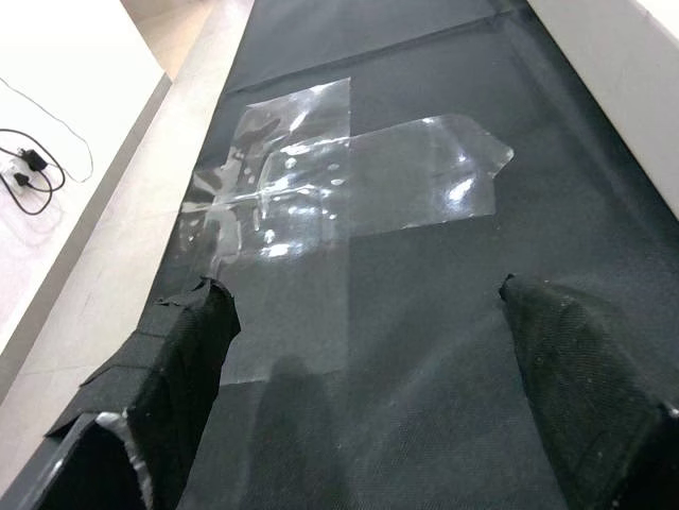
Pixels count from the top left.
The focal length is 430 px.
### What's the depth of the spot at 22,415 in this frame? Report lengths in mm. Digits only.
947

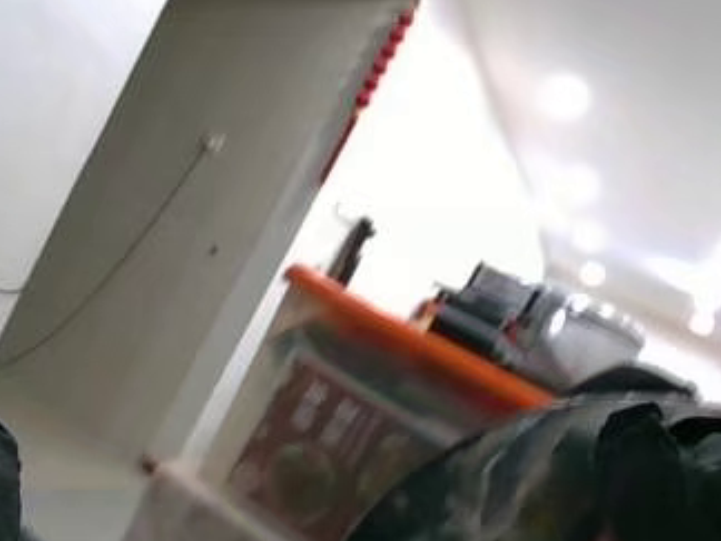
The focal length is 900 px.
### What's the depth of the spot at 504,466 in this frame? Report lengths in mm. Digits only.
892

